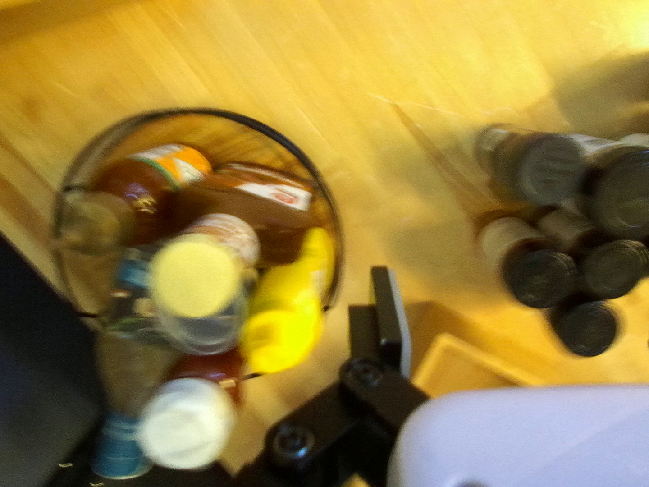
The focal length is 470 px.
Which lies at a shorter distance from the camera: the surface at x=255, y=407 or the surface at x=137, y=138?
surface at x=137, y=138
Which lies at a shorter distance from the camera: the surface at x=620, y=140 or the surface at x=643, y=249?
surface at x=643, y=249
Which lies at a shorter distance from the camera: the surface at x=80, y=240 or the surface at x=541, y=368?
surface at x=80, y=240
How far back from the lens is the surface at x=548, y=354 (cm)? No need to be exact. Digits only.
45
Between the surface at x=643, y=249 and the surface at x=548, y=354, what's the distance (cm)? No need to be exact. Digits only.
18
Length of the straight line joining the surface at x=620, y=140 and the surface at x=137, y=138 (cm)? No need to be exact. Digits only.
39
